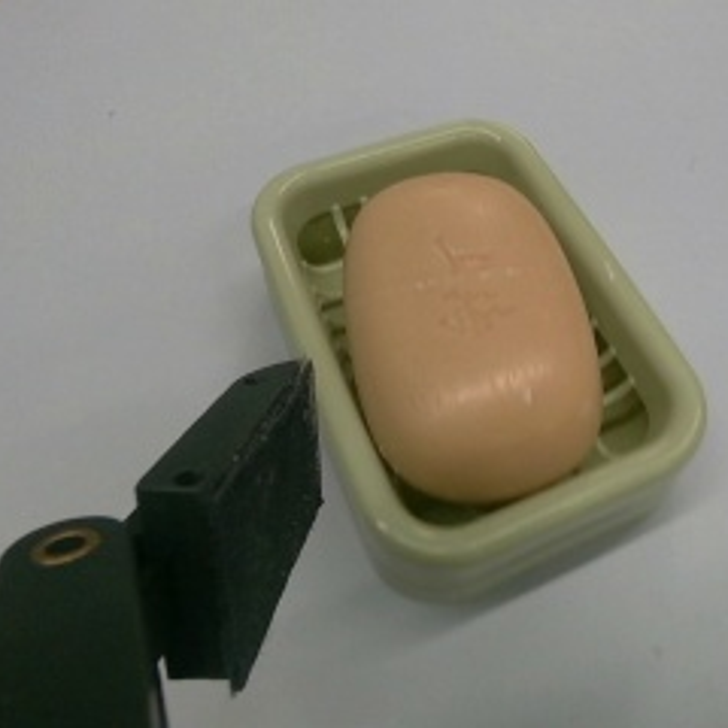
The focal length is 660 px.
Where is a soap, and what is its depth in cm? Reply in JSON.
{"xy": [471, 332], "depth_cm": 14.6}
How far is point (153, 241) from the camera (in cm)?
21.2
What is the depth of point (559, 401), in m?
0.14
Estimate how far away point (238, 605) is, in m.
0.07
